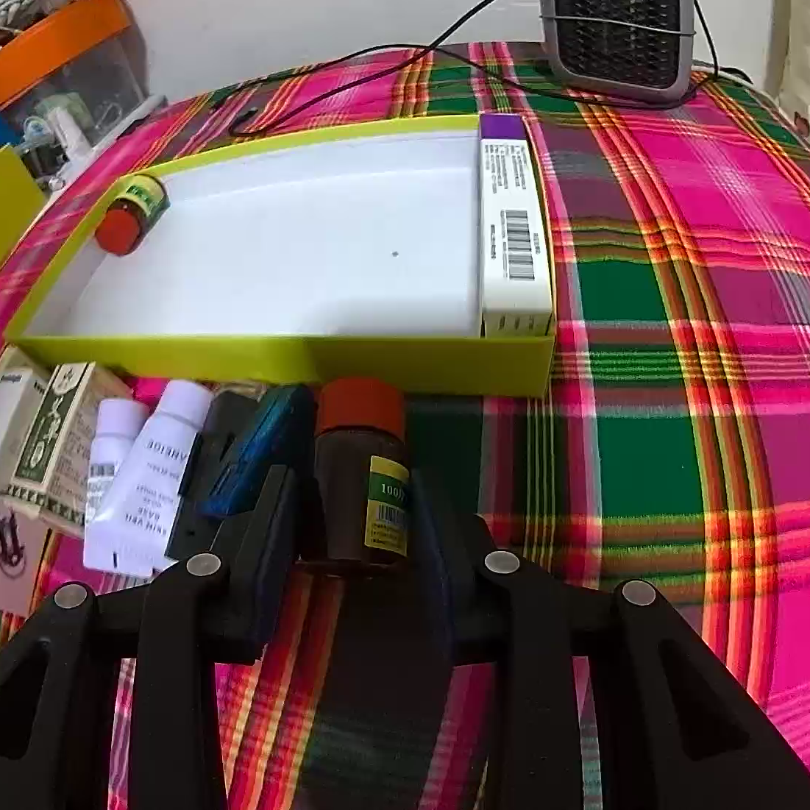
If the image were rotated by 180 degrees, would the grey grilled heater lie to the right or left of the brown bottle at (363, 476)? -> left
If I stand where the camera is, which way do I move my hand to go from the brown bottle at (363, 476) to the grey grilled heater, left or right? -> right
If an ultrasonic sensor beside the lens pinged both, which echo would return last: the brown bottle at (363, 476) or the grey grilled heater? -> the grey grilled heater
